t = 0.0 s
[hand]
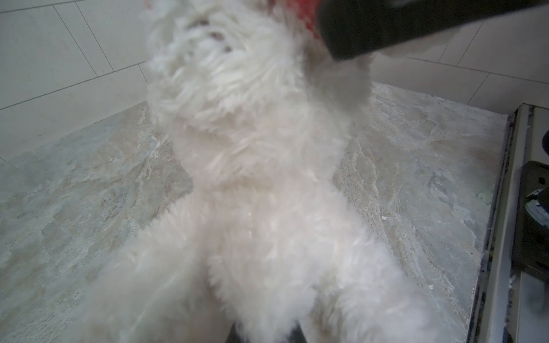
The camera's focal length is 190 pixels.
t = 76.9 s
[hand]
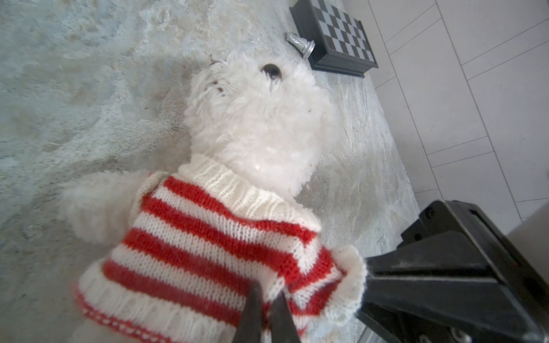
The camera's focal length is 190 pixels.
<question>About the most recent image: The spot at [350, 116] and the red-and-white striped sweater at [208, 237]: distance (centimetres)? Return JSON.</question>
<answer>{"estimate_cm": 43}</answer>
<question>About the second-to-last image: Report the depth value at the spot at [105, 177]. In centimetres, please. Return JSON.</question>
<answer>{"estimate_cm": 34}</answer>
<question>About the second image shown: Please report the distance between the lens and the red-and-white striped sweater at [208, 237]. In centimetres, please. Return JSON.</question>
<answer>{"estimate_cm": 10}</answer>
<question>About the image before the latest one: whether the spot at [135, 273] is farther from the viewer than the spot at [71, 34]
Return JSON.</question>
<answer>{"estimate": false}</answer>
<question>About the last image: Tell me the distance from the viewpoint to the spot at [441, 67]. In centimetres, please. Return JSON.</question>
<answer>{"estimate_cm": 50}</answer>
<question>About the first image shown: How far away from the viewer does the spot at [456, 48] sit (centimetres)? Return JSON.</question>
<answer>{"estimate_cm": 44}</answer>
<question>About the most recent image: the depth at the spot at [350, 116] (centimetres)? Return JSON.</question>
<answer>{"estimate_cm": 43}</answer>
